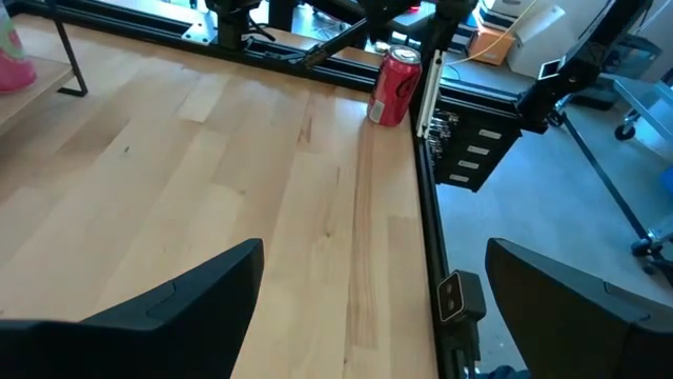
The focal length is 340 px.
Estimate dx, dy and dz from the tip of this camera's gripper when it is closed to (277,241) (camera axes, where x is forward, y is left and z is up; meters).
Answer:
(0.286, 0.082, -0.037)

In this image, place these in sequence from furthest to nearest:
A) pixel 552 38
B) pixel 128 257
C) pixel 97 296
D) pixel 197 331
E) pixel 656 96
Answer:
pixel 552 38, pixel 656 96, pixel 128 257, pixel 97 296, pixel 197 331

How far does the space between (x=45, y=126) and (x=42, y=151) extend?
47 mm

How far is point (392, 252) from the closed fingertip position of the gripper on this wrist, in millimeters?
323

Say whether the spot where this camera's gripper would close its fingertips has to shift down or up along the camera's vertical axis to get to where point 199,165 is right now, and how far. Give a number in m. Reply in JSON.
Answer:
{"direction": "up", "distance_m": 0.055}

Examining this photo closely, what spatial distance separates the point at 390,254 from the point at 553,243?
64.65 inches

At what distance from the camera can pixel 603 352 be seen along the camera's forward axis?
0.207 ft

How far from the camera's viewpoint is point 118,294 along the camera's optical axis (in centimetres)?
31.9

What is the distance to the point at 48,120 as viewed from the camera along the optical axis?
0.44 m

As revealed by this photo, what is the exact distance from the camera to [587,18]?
108.67 inches

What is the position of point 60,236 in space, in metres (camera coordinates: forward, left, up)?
(0.344, 0.285, -0.044)

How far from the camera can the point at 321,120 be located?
1.869 ft

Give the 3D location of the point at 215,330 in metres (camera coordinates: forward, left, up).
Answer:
(0.075, 0.028, -0.030)

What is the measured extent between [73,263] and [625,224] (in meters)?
2.49

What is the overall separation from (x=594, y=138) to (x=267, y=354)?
306.8 cm

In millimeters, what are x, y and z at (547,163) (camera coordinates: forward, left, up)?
(2185, -1344, 192)

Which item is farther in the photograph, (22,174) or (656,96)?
(656,96)

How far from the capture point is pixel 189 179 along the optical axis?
429 millimetres

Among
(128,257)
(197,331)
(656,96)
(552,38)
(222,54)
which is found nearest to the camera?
(197,331)

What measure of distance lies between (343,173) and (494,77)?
2.87m

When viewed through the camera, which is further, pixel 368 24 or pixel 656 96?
pixel 656 96

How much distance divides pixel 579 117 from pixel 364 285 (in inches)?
123.59

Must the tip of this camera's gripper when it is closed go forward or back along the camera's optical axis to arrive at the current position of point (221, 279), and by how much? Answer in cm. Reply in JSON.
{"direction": "back", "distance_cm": 3.2}

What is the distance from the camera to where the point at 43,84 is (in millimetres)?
421

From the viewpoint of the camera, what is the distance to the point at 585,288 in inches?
2.77

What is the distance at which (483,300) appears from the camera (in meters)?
0.34

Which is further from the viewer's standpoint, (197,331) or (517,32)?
(517,32)
